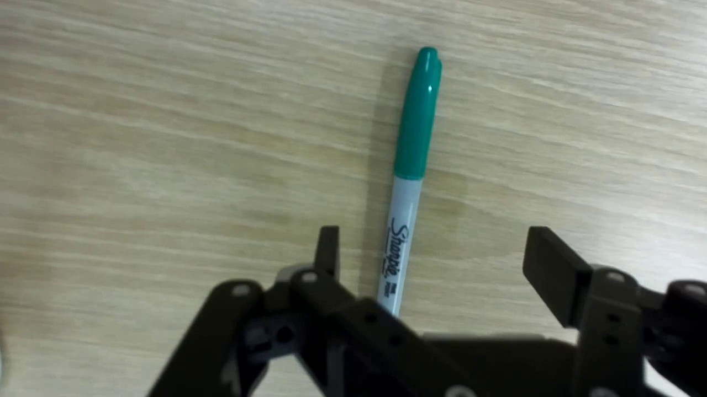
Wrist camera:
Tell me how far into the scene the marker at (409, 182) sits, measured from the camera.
0.163 m
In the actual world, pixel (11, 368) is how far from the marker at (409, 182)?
0.205 m
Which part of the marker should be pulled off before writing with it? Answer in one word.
Cap
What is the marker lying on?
The marker is lying on a light surface with a wood grain.
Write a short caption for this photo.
A Sharpie with a teal cap lies in front of a black gripper.
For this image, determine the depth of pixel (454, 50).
0.157 m
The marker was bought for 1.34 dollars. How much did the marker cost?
The marker cost 1.34 dollars.
